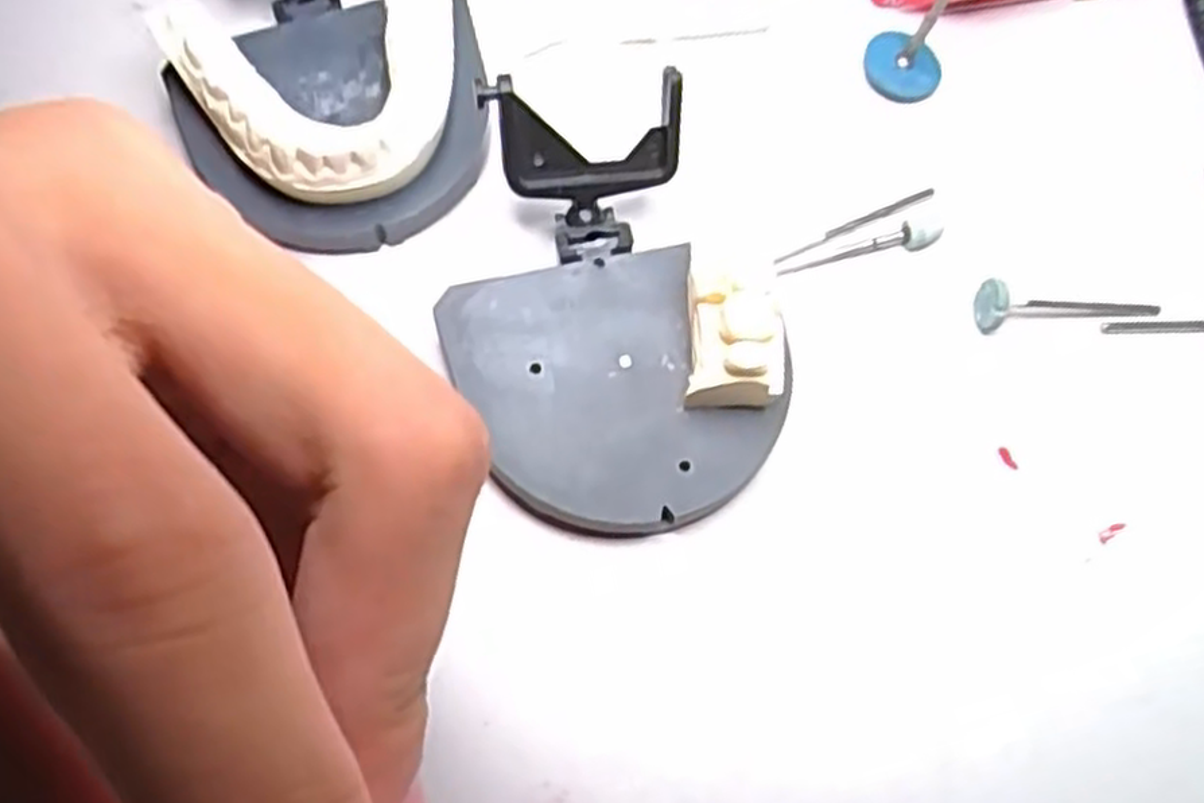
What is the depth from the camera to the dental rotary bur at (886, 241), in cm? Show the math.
Edges: (776, 268), (943, 227)
Real span across the line of sight ≈ 3.9 cm
Span in pixels = √((943 - 776)² + (268 - 227)²) = 172 px
Focal length ≈ 950 px
Distance = focal length × real span / span in pixels = 950 × 3.9 / 172 = 21.5 cm
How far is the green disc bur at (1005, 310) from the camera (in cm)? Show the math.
Edges: (973, 321), (1157, 305)
Real span across the line of sight ≈ 4.0 cm
Span in pixels = √((1157 - 973)² + (321 - 305)²) = 185 px
Distance = focal length × real span / span in pixels = 950 × 4.0 / 185 = 20.5 cm
